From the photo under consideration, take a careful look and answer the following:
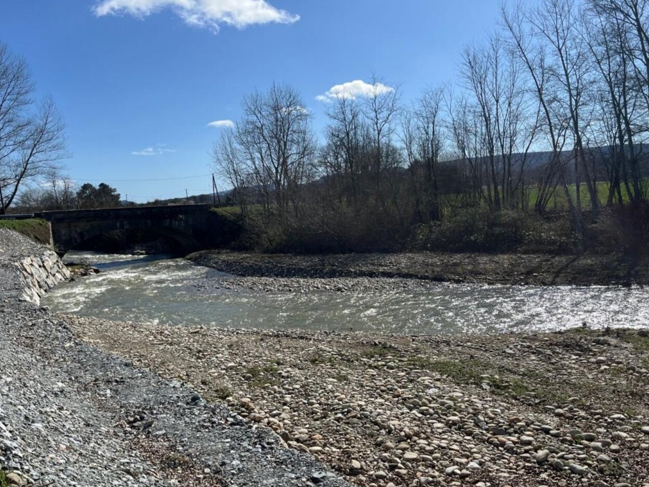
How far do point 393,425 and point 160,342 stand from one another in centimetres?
771

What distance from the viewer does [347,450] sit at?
6.13 m

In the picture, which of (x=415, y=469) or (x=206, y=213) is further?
(x=206, y=213)

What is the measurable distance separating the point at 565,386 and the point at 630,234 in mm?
20170

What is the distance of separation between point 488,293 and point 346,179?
2147 cm

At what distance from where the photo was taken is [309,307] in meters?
18.7

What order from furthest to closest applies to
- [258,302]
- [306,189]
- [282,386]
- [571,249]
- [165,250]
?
[165,250] → [306,189] → [571,249] → [258,302] → [282,386]

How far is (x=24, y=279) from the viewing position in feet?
71.6

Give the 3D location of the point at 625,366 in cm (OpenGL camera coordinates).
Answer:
(597, -245, -908)

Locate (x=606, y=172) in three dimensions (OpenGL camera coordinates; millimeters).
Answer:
(18649, 4693, -30273)

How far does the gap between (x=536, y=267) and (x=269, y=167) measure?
2692 centimetres

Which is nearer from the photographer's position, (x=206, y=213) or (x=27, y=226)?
(x=27, y=226)

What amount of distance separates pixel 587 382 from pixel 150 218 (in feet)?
127

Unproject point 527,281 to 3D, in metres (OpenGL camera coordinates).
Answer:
(9.31, -1.73, -21.03)

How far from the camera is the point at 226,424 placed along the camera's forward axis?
6.81 m

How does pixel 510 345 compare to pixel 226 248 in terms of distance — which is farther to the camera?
pixel 226 248

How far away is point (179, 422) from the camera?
6886mm

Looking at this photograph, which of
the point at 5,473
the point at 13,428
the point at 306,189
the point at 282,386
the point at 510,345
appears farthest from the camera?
the point at 306,189

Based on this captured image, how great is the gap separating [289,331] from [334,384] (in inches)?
221

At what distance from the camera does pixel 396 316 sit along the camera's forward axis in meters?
16.4

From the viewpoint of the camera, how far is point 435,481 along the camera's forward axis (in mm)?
5394

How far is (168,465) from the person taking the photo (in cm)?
563

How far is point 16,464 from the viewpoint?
14.4 feet
